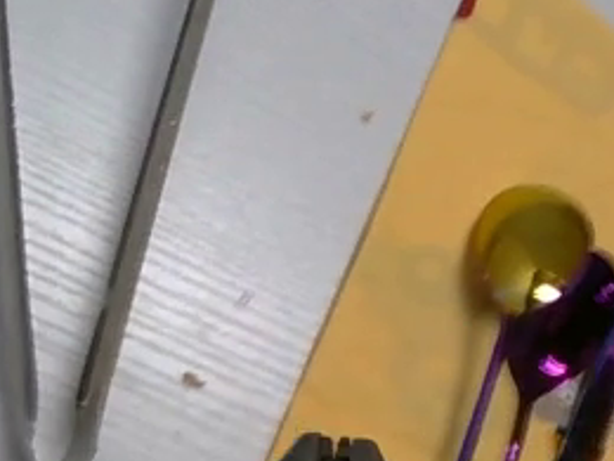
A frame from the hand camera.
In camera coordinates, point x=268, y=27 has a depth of thirty centimetres.
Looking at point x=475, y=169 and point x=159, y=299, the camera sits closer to point x=159, y=299.
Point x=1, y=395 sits twenty-five centimetres from the camera.
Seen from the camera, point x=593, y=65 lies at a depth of thirty-six centimetres.
